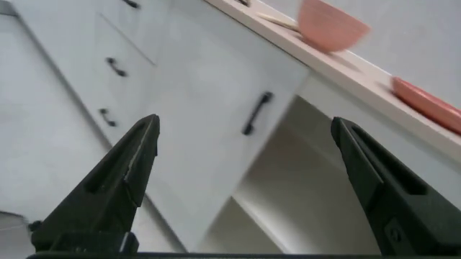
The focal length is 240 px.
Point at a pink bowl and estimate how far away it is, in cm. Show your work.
Position in the image: (332, 31)
Edge pixels: (298, 14), (355, 42)
Size in the image = sqrt((355 - 298)^2 + (42 - 14)^2) = 64 px
Actual size: about 12.2 cm
Depth = focal length * actual size / size in the image = 240 * 12.2 / 64 = 45.8 cm
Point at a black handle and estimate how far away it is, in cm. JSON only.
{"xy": [266, 97], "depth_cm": 45.7}
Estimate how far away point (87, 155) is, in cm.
100.0
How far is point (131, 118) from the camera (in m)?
0.81
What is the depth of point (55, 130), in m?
1.03
